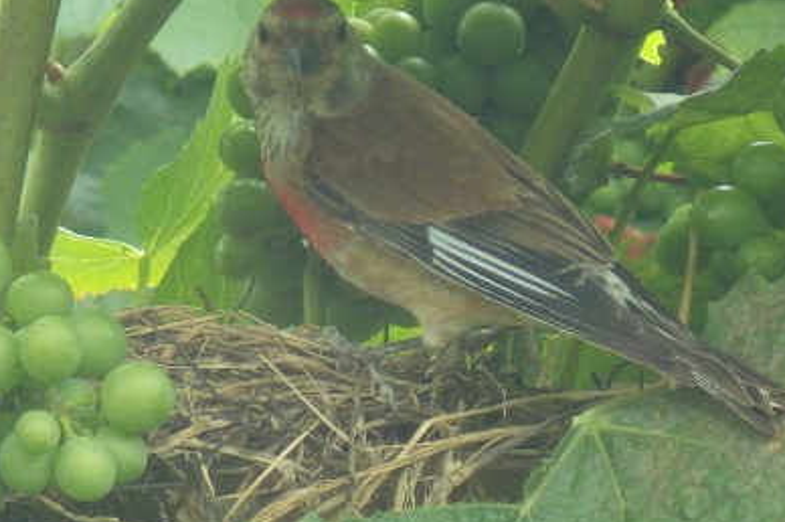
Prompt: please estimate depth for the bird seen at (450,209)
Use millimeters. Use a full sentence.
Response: In camera coordinates, the bird seen at (450,209) has a depth of 663 millimeters.

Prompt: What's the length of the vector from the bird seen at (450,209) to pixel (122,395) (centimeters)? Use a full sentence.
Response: The distance separating the bird seen at (450,209) and pixel (122,395) is roughly 18.4 centimeters.

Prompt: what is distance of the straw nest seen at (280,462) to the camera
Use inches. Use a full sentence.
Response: The depth of the straw nest seen at (280,462) is 21.8 inches.

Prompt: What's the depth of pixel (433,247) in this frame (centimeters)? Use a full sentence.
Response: Pixel (433,247) lies at roughly 65.2 centimeters from the camera.

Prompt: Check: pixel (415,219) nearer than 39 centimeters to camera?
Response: no

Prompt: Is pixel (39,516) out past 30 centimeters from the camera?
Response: yes

